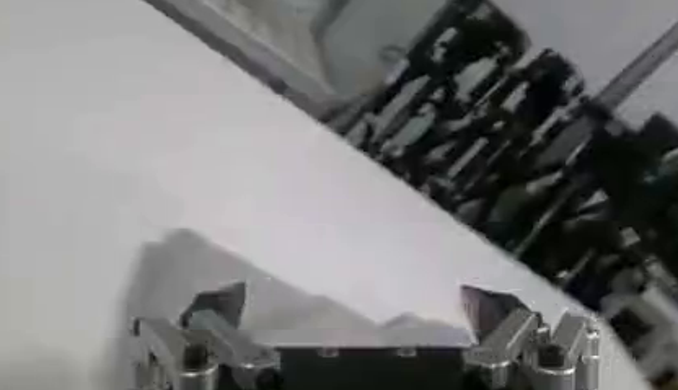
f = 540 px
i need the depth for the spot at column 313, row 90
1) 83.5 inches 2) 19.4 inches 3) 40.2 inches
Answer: 3
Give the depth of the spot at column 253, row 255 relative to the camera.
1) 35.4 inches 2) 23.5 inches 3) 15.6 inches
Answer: 3
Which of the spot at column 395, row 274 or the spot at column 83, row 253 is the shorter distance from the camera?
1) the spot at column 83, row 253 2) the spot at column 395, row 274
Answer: 1
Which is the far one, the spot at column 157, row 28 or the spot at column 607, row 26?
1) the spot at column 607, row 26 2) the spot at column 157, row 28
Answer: 1
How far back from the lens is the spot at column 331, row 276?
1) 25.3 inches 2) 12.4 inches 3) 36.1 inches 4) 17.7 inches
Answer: 4
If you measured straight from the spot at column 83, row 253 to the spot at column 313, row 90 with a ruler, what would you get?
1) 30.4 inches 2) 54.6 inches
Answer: 1
